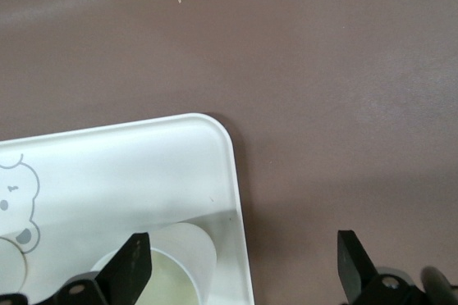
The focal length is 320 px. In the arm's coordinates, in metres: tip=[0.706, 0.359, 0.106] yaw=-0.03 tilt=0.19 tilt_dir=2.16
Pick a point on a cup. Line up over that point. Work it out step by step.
Cup: at (183, 248)
Where the gripper would land: (264, 196)
Gap right in the image ≈ -0.052 m
Gap up in the image ≈ -0.027 m
Image right, in the arm's axes = (cos(yaw), sin(yaw)) = (cos(-0.03), sin(-0.03)) = (1.000, -0.030)
Image up, in the arm's axes = (-sin(yaw), cos(yaw)) = (0.030, 1.000)
Move = gap right × image right + gap up × image up = -0.052 × (1.000, -0.030) + (-0.027) × (0.030, 1.000) = (-0.053, -0.025) m
New position = tip + move = (0.706, 0.359) + (-0.053, -0.025) = (0.653, 0.334) m
Distance to move = √((-0.053)² + (-0.025)²) = 0.059 m
Already lined up (within 0.02 m)? 0.059 ≥ 0.02, so no
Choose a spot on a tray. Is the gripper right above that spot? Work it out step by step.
Tray: at (84, 188)
Where the gripper would land: (264, 196)
Gap right in the image ≈ -0.160 m
Gap up in the image ≈ 0.005 m
Image right, in the arm's axes = (cos(yaw), sin(yaw)) = (cos(-0.03), sin(-0.03)) = (1.000, -0.030)
Image up, in the arm's axes = (-sin(yaw), cos(yaw)) = (0.030, 1.000)
Move = gap right × image right + gap up × image up = -0.160 × (1.000, -0.030) + 0.005 × (0.030, 1.000) = (-0.160, 0.010) m
New position = tip + move = (0.706, 0.359) + (-0.160, 0.010) = (0.546, 0.369) m
Distance to move = √((-0.160)² + 0.010²) = 0.160 m
Lined up (within 0.02 m)? 0.160 ≥ 0.02, so no
